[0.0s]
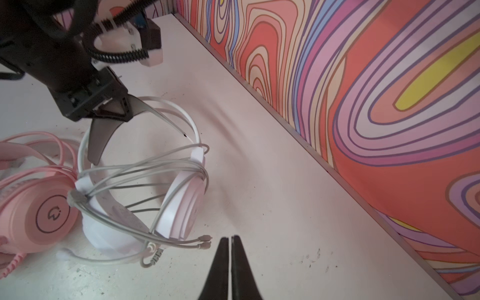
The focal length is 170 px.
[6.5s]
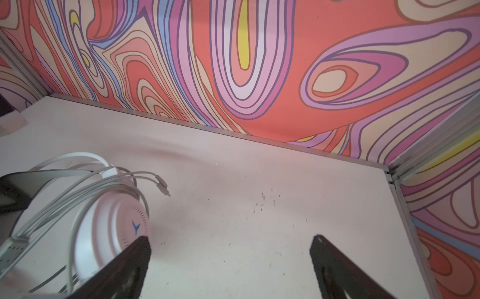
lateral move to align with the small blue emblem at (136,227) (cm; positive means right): -10.8
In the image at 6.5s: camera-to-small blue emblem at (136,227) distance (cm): 19.5
